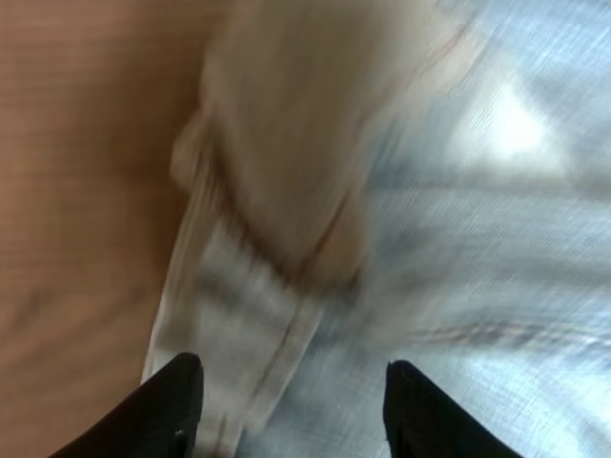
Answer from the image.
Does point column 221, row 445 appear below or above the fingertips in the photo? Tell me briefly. In the photo, point column 221, row 445 is below the fingertips.
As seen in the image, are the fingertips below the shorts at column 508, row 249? Yes.
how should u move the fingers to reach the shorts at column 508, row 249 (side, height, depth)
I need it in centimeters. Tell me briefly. Roughly 6.8 cm right, 0.5 cm up and 4.9 cm forward.
